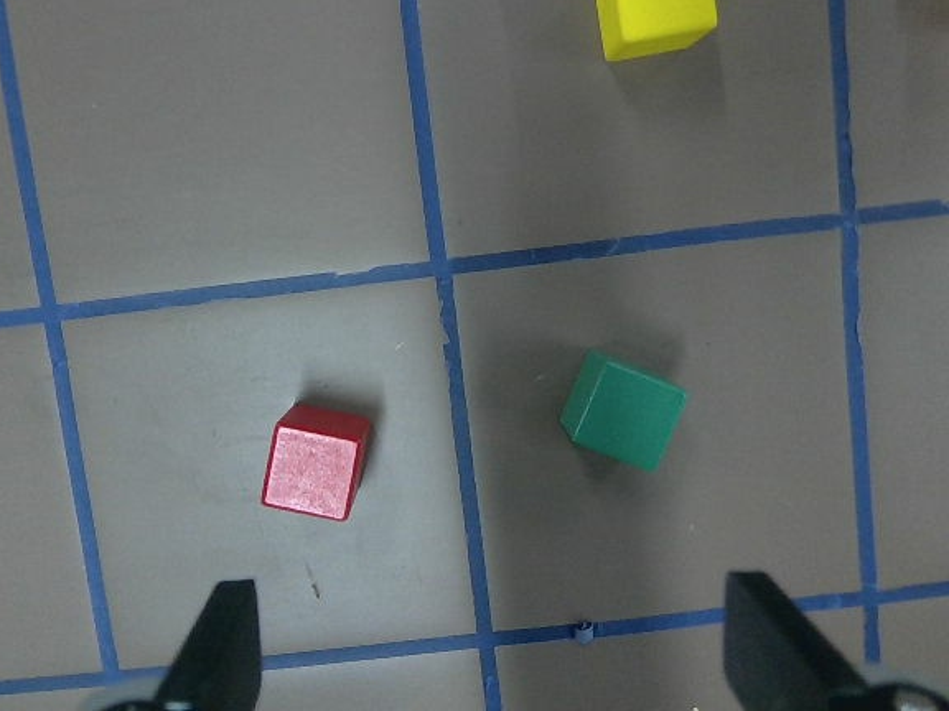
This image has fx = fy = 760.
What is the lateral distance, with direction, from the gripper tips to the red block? Close to 7.4 centimetres left.
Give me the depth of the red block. About 40.6 centimetres from the camera.
